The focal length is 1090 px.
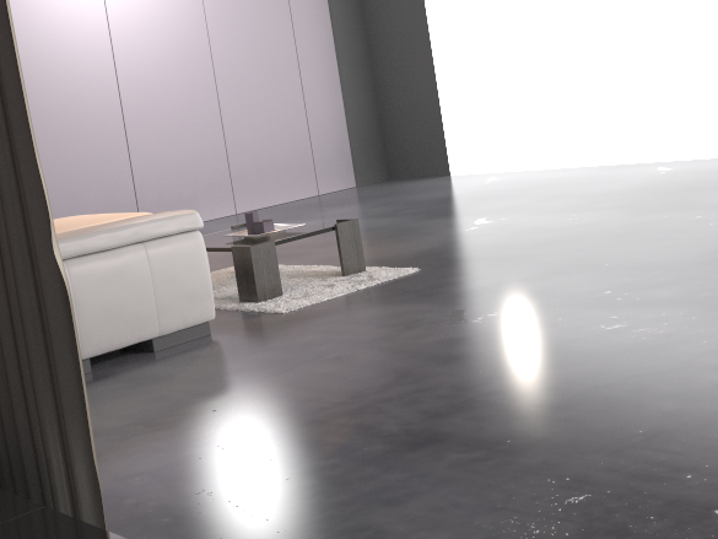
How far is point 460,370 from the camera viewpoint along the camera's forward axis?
3.48m

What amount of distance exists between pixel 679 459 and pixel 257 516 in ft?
3.10

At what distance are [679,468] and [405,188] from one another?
7.55 meters

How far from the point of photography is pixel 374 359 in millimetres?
3787

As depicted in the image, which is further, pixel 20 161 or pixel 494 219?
pixel 494 219

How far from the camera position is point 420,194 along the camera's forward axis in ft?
29.9

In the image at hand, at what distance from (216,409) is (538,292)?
5.19 feet

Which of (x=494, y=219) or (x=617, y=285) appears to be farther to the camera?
(x=494, y=219)

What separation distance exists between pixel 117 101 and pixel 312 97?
2149mm

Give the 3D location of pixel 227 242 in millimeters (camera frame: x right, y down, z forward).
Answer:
(-658, -136, 5455)

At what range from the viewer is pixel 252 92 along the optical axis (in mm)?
9928

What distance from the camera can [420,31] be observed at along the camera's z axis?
10.4 m

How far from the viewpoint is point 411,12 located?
10404 mm

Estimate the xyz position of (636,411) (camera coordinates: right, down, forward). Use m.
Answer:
(0.70, 0.36, 2.84)

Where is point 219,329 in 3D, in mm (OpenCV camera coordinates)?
(-600, 254, 4705)

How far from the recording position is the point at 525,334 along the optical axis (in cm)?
381

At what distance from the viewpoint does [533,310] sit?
4.17 metres

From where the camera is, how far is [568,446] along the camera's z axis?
8.75 ft

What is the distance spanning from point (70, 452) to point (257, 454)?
935 millimetres

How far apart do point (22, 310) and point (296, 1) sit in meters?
8.57

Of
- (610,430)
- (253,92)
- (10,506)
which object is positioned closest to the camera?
(10,506)

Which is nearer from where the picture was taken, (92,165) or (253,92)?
(92,165)

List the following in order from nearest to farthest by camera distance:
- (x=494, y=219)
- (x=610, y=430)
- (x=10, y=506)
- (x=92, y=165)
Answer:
1. (x=10, y=506)
2. (x=610, y=430)
3. (x=494, y=219)
4. (x=92, y=165)
